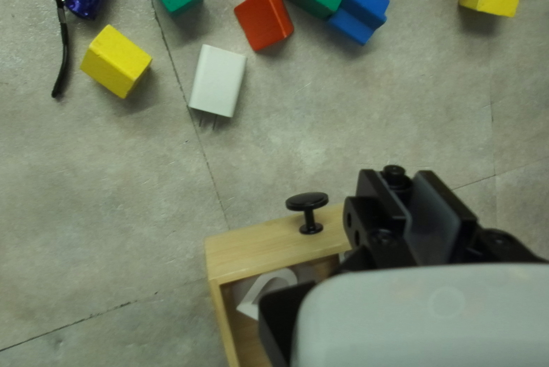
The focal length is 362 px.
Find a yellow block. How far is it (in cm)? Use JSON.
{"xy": [117, 61], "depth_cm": 27.5}
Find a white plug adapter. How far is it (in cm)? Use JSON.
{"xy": [218, 82], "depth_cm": 30.5}
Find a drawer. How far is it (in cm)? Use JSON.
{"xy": [270, 244], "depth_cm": 25.4}
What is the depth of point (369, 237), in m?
0.115
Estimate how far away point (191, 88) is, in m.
0.327
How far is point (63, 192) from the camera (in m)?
0.335
